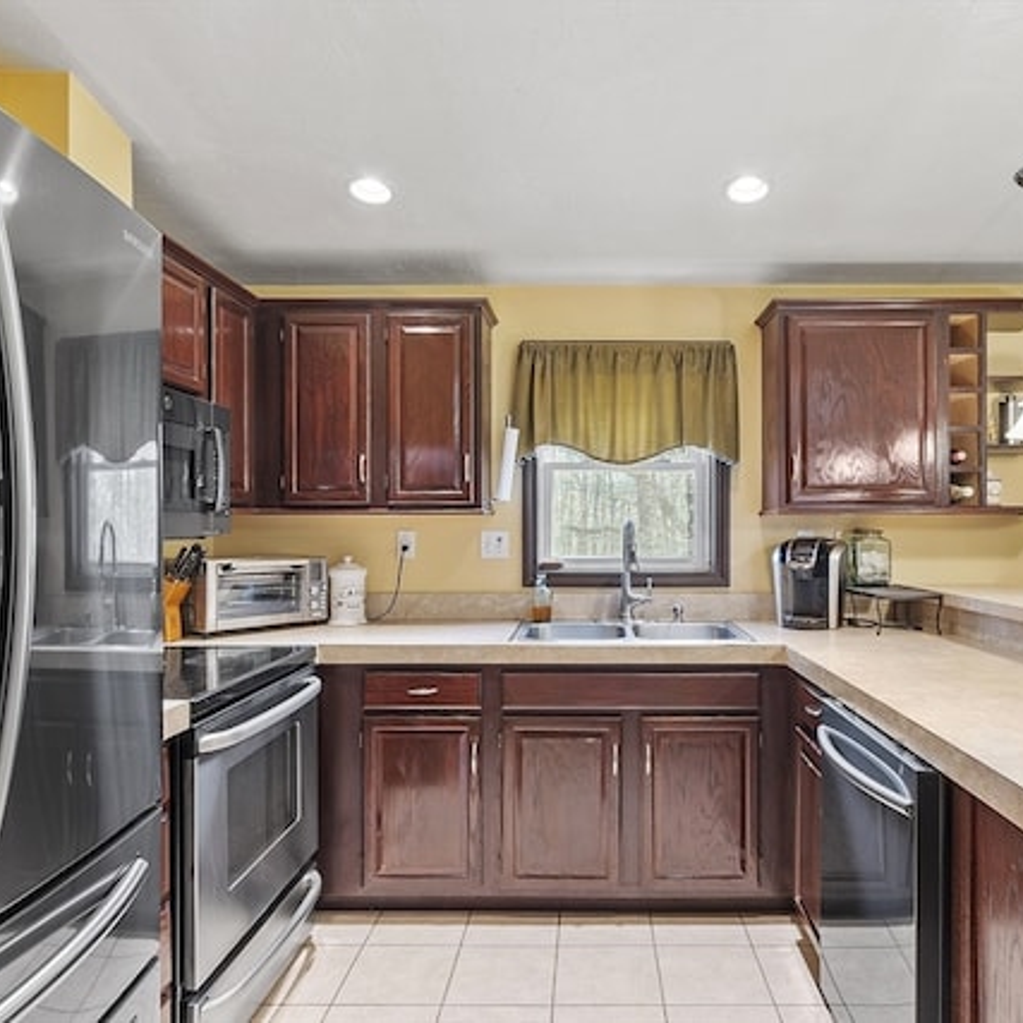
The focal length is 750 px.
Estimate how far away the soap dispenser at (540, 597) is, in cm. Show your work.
Edge pixels: (541, 572), (541, 623)
True size ≈ 20.8 cm
Size in pixels = 623 − 572 = 51 px
Distance = focal length × true size / size in pixels = 750 × 20.8 / 51 = 305.9 cm
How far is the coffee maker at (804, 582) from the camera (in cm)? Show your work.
Edge pixels: (808, 535), (808, 629)
True size ≈ 35.0 cm
Size in pixels = 629 − 535 = 94 px
Distance = focal length × true size / size in pixels = 750 × 35.0 / 94 = 279.3 cm
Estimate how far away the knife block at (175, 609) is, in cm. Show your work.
Edge pixels: (177, 578), (177, 642)
True size ≈ 21.7 cm
Size in pixels = 642 − 578 = 64 px
Distance = focal length × true size / size in pixels = 750 × 21.7 / 64 = 254.3 cm
